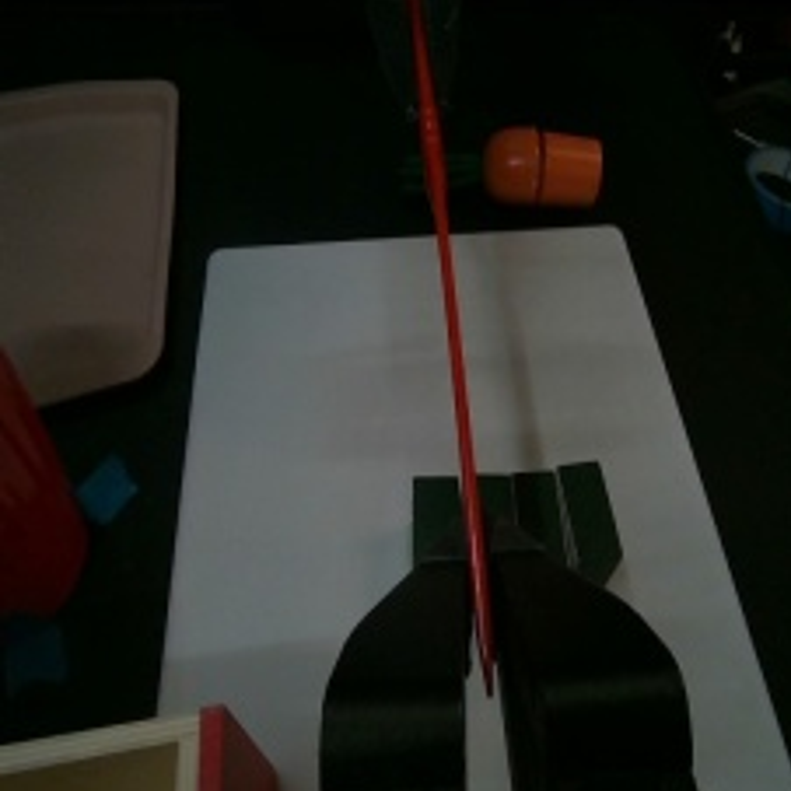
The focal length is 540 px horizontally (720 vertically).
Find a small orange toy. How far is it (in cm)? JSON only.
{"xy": [544, 159], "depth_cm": 34.2}
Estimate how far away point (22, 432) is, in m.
0.203
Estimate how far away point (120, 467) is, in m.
0.282
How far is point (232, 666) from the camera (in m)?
0.248
